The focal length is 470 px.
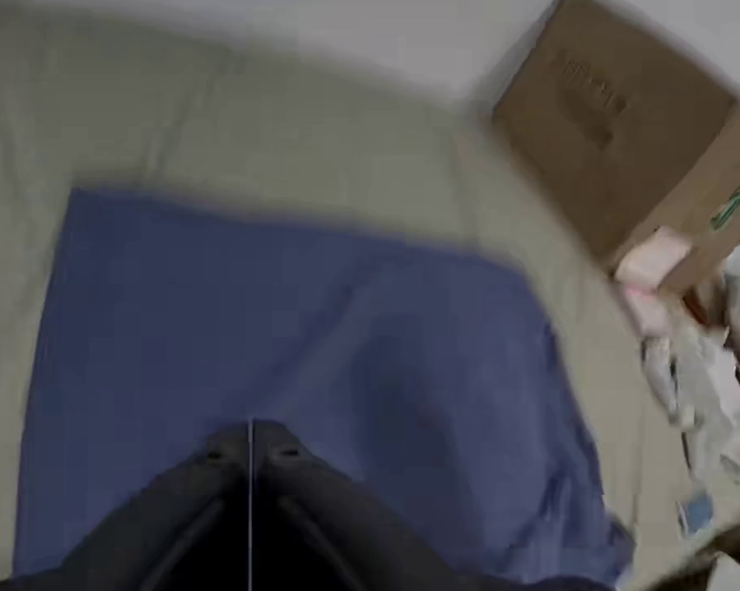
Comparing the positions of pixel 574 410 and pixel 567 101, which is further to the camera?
pixel 567 101

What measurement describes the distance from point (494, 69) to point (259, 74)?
2.402ft

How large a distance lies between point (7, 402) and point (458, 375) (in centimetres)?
45.6

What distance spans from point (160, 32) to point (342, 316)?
70.4cm

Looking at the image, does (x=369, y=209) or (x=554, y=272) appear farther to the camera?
(x=554, y=272)

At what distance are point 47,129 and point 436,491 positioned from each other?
23.71 inches

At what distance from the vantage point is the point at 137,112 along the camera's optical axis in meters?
0.556

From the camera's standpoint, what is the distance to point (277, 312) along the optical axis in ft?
1.520

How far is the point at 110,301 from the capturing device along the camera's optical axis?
1.212 ft

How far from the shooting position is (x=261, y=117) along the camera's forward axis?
2.279 ft

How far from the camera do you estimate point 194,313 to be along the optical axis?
0.410 metres

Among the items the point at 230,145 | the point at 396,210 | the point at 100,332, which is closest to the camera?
the point at 100,332

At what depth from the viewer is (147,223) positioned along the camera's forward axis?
444mm

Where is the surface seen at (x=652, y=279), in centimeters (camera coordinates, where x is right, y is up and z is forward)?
(72.4, 1.9, 108.2)

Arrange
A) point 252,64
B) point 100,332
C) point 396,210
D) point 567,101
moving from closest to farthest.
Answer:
point 100,332
point 396,210
point 252,64
point 567,101

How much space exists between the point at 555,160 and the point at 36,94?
1121 mm

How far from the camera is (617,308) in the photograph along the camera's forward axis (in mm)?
921

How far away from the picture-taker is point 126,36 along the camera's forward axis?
690 mm

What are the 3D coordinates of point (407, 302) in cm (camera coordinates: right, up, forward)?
(4.6, -0.8, 57.5)

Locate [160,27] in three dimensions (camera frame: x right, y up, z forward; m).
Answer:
(-0.405, 0.547, 0.773)

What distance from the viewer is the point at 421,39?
1080 mm

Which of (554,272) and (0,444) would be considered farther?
(554,272)

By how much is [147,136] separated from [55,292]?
0.283 meters
